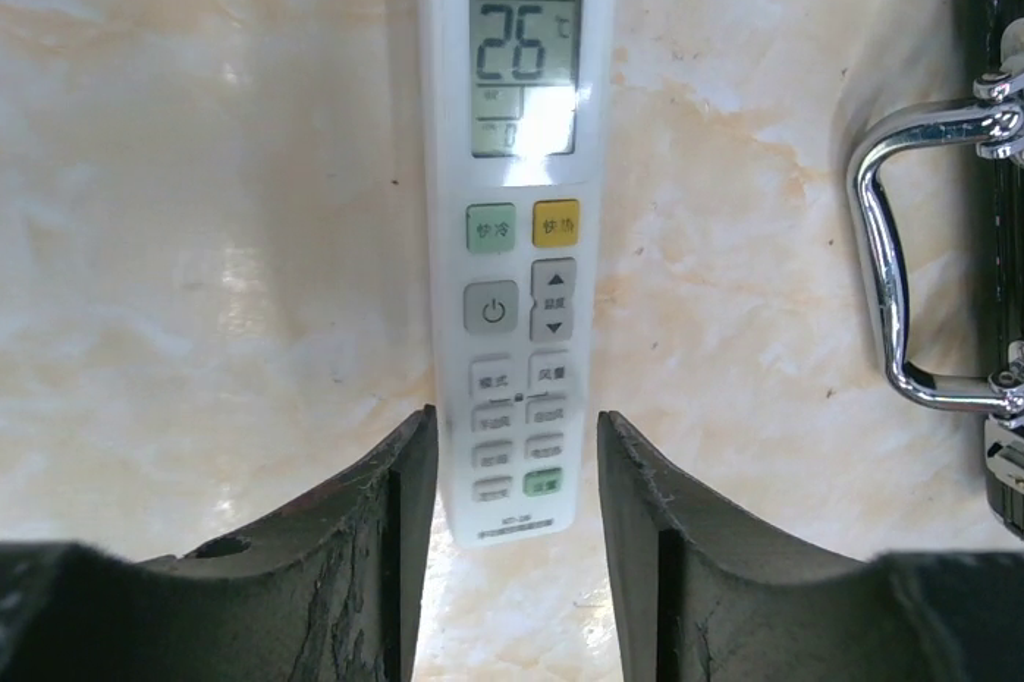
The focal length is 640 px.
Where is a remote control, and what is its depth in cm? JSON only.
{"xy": [514, 30], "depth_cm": 11.6}
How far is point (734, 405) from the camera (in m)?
0.202
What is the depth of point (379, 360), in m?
0.159
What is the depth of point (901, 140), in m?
0.156
